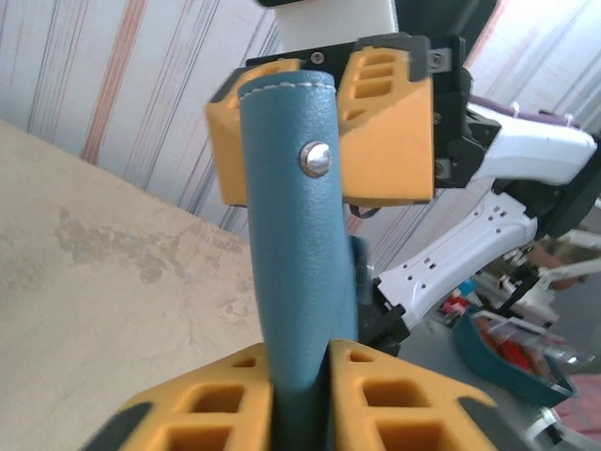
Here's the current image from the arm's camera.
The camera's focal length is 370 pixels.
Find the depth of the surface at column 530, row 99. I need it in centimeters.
Around 65.9 centimetres

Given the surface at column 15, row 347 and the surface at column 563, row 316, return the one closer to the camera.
The surface at column 15, row 347

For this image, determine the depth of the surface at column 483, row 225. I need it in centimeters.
Around 43.6 centimetres

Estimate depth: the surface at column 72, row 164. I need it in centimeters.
Around 61.7 centimetres

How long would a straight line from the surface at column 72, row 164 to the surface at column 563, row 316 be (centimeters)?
Around 145.8 centimetres

